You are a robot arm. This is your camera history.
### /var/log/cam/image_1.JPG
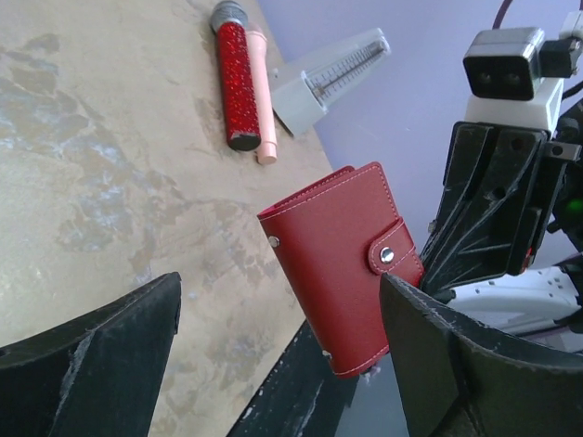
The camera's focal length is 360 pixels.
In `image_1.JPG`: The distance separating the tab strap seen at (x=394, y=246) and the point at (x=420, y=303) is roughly 0.108 m.
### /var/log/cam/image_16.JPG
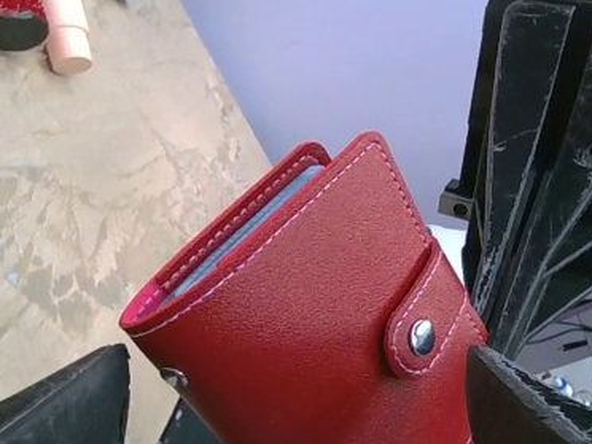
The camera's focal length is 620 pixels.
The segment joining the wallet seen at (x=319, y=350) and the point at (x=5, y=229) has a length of 0.229 m.
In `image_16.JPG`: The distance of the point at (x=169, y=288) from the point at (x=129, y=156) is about 0.322 m.
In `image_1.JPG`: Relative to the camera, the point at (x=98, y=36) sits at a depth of 0.320 m.
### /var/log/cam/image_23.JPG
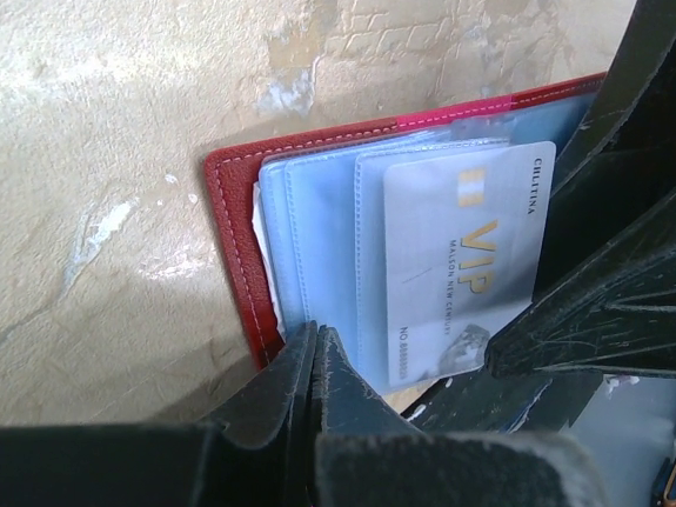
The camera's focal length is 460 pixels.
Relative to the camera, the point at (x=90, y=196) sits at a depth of 0.107 m.
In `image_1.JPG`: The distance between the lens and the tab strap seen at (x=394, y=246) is 0.212 m.
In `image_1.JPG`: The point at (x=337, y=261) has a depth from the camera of 0.198 m.
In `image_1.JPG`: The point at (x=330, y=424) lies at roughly 0.398 m from the camera.
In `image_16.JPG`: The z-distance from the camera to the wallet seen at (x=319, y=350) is 0.147 m.
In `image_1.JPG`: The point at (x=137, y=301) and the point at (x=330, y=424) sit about 0.364 m from each other.
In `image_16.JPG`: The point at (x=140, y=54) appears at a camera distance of 0.541 m.
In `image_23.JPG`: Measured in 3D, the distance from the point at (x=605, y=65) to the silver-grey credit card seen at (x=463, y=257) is 0.237 m.
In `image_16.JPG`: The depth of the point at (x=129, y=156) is 0.456 m.
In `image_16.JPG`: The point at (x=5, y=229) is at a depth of 0.317 m.
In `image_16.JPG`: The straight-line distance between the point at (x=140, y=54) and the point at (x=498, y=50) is 0.396 m.
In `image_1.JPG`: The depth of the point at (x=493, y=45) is 0.226 m.
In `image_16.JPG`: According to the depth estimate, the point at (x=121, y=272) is 0.389 m from the camera.
